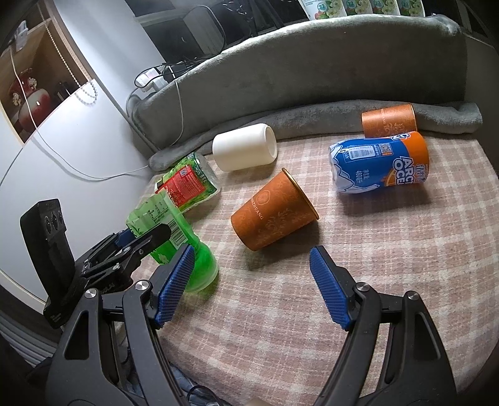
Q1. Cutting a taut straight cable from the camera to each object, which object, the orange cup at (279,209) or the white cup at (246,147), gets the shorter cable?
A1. the orange cup

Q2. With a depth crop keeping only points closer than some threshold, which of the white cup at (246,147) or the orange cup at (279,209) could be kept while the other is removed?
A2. the orange cup

